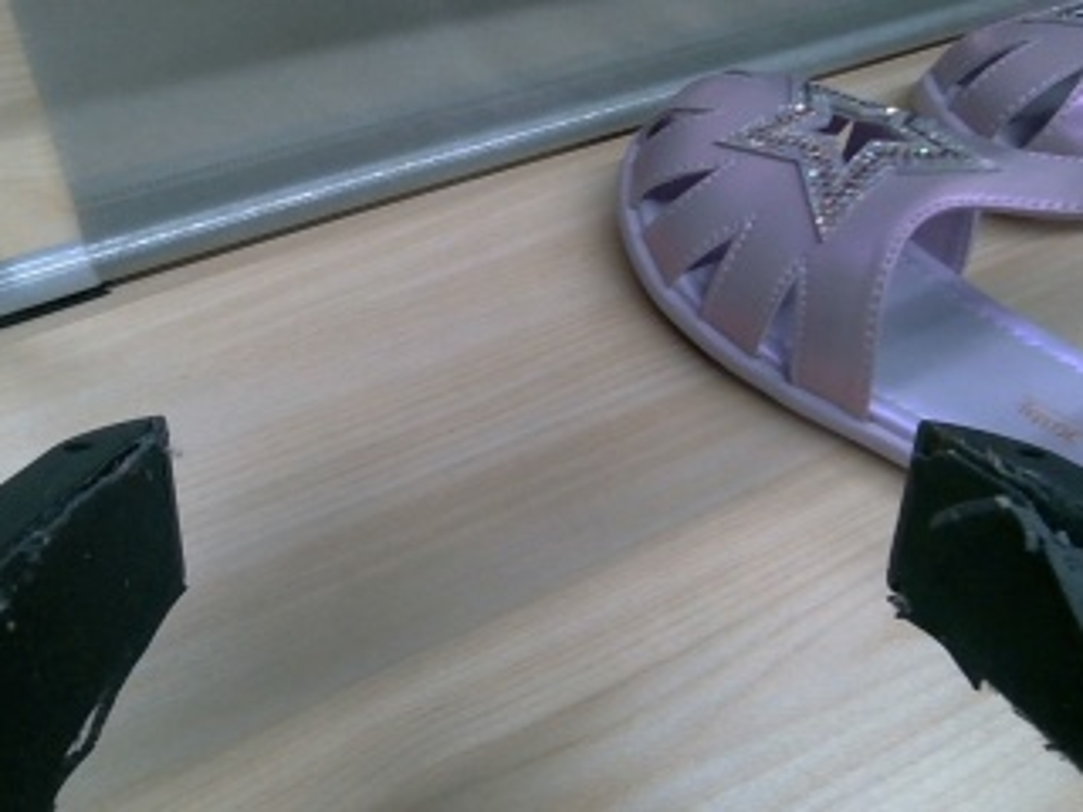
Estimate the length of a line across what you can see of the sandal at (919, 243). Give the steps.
Physical span: about 7.0 cm
Opposite edges: (881, 452), (941, 126)
Span in the image = sqrt((941 - 881)^2 + (452 - 126)^2) = 331 px
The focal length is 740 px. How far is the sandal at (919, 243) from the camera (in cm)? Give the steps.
Depth = focal length * physical span / span in the image = 740 * 7.0 / 331 = 15.6 cm
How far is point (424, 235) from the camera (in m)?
0.194
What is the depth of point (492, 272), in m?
0.190
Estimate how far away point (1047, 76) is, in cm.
18.8
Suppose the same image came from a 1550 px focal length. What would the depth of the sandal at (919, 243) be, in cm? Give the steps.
Depth = focal length * physical span / span in the image = 1550 * 7.0 / 331 = 32.8 cm
